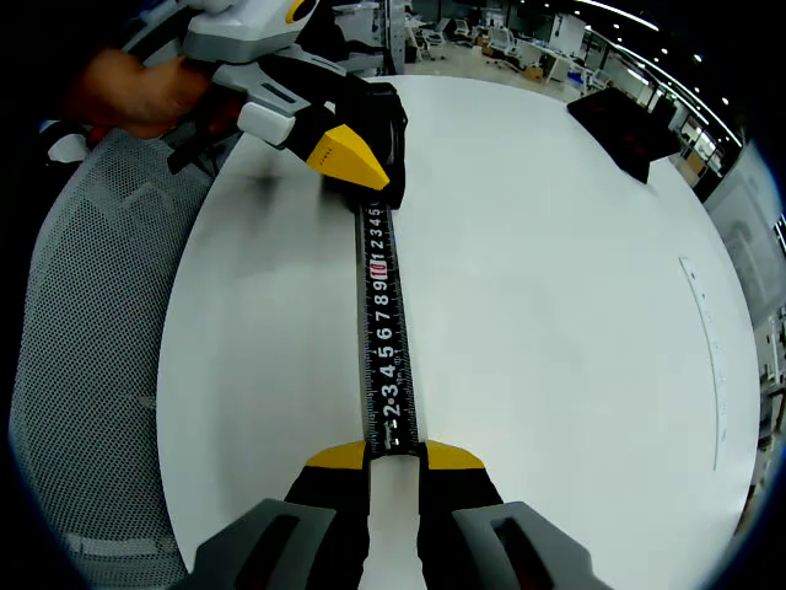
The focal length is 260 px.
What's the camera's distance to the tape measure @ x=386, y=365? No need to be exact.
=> The tape measure @ x=386, y=365 sits about 12 centimeters away.
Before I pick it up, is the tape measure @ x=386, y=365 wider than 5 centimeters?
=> No
